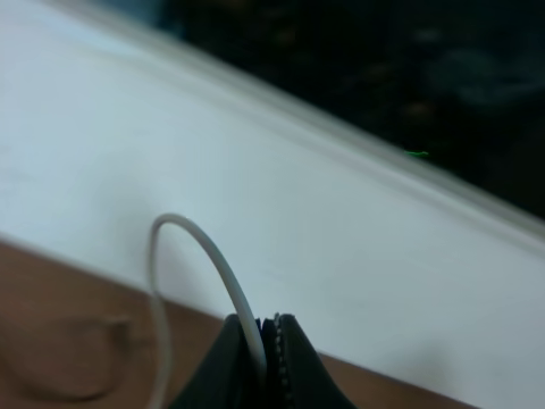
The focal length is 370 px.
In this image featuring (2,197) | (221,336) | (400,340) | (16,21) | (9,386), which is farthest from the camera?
(400,340)

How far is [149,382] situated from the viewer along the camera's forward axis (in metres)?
0.50

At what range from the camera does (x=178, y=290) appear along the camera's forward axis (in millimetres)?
595

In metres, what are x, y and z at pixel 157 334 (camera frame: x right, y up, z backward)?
(-0.175, -0.197, -0.552)

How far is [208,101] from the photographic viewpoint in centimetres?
42.3

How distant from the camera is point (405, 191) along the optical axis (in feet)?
1.55

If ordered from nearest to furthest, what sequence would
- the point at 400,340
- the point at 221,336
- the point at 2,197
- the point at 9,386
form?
the point at 221,336, the point at 9,386, the point at 2,197, the point at 400,340

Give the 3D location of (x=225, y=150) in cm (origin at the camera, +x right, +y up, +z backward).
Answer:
(-5.9, 6.6, -45.4)

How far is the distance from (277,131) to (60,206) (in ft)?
1.08

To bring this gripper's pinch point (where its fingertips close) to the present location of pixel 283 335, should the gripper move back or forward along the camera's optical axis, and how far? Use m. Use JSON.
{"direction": "back", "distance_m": 0.017}

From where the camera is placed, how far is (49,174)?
488 mm

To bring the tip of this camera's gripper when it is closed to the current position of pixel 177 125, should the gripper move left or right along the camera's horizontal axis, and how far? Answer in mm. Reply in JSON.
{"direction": "left", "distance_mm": 110}

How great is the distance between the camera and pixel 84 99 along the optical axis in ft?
1.40

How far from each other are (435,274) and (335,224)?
6.76 inches

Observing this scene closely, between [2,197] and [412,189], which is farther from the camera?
[2,197]

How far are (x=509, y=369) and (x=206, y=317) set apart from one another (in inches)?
21.02

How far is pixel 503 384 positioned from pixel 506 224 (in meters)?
0.37

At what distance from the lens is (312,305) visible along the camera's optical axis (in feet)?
1.94

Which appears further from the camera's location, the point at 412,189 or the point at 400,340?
the point at 400,340

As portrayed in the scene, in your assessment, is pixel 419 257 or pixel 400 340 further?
pixel 400 340

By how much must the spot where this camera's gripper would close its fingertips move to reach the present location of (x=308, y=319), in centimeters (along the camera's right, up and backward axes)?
(6.2, -15.7, -51.6)

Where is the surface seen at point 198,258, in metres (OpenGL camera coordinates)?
(-0.113, -0.081, -0.553)

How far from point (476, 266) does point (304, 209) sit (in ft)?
0.85

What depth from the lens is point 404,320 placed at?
0.60 m

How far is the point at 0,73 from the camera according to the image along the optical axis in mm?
416

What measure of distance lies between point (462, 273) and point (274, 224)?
281 mm

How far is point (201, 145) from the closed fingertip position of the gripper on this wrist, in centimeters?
38.2
